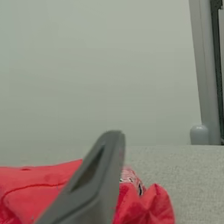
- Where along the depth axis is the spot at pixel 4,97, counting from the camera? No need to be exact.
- 87 cm
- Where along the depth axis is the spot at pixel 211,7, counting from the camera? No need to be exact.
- 64 cm
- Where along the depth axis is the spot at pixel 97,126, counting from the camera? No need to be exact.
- 81 cm
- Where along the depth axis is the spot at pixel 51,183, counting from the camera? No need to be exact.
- 28 cm
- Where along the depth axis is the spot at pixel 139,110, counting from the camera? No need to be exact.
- 76 cm
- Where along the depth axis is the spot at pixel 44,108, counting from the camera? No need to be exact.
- 84 cm
